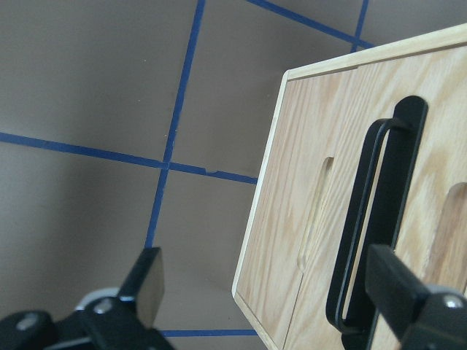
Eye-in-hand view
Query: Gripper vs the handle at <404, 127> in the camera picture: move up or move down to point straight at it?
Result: up
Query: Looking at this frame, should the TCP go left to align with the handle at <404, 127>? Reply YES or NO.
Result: NO
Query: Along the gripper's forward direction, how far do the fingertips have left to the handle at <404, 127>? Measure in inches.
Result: roughly 3.9 inches
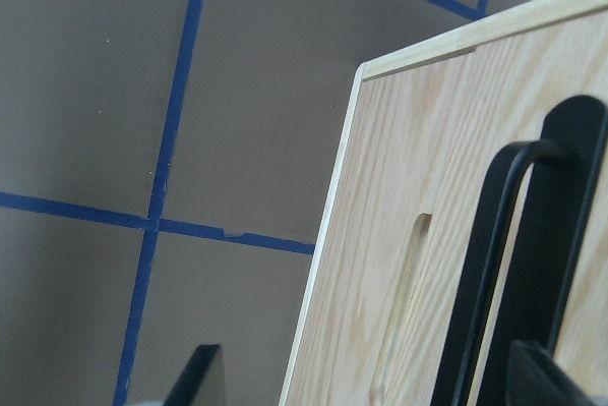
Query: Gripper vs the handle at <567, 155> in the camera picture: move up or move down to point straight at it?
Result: up
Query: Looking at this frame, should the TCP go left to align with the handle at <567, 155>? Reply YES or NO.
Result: NO
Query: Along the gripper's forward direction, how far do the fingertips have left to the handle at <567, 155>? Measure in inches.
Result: roughly 1.0 inches
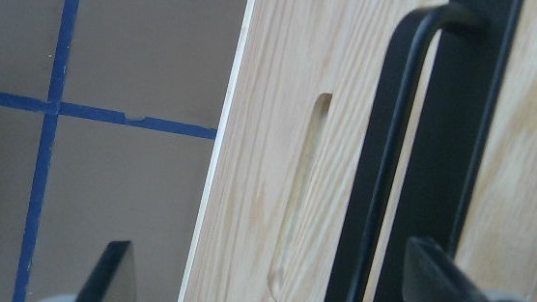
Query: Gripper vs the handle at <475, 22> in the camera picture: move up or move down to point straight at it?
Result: up
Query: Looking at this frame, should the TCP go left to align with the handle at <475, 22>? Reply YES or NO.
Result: NO
